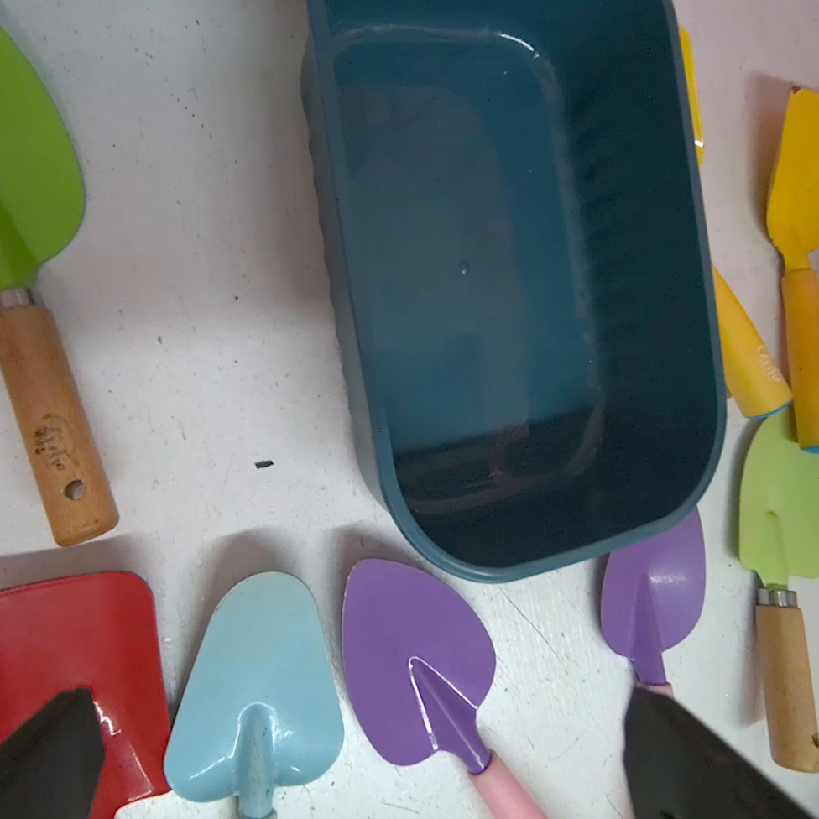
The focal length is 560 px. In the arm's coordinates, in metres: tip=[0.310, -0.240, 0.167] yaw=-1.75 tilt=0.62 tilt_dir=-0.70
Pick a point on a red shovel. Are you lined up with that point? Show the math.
Red shovel: pixel (65, 634)
Spot straight below the gripper: (236, 553)
Error right in the image ≈ -0.063 m
Error up in the image ≈ -0.022 m
Image right, in the arm's axes = (cos(yaw), sin(yaw)) = (cos(-1.75), sin(-1.75)) = (-0.178, -0.984)
Image up, in the arm's axes = (-sin(yaw), cos(yaw)) = (0.984, -0.178)
Move = error right · image right + error up · image up = -0.063 · (-0.178, -0.984) + (-0.022) · (0.984, -0.178) = (-0.010, 0.066) m
Target = tip + move = (0.310, -0.240) + (-0.010, 0.066) = (0.300, -0.174) m
Length of the move = √((-0.010)² + 0.066²) = 0.067 m
Lined up (within 0.02 m)? 0.067 ≥ 0.02, so no
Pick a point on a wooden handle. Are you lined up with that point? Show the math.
Wooden handle: pixel (65, 463)
Spot straight below the gripper: (236, 553)
Error right in the image ≈ -0.062 m
Error up in the image ≈ 0.039 m
Image right, in the arm's axes = (cos(yaw), sin(yaw)) = (cos(-1.75), sin(-1.75)) = (-0.178, -0.984)
Image up, in the arm's axes = (-sin(yaw), cos(yaw)) = (0.984, -0.178)
Move = error right · image right + error up · image up = -0.062 · (-0.178, -0.984) + 0.039 · (0.984, -0.178) = (0.049, 0.054) m
Target = tip + move = (0.310, -0.240) + (0.049, 0.054) = (0.359, -0.186) m
Length of the move = √(0.049² + 0.054²) = 0.073 m
Lined up (within 0.02 m)? 0.073 ≥ 0.02, so no
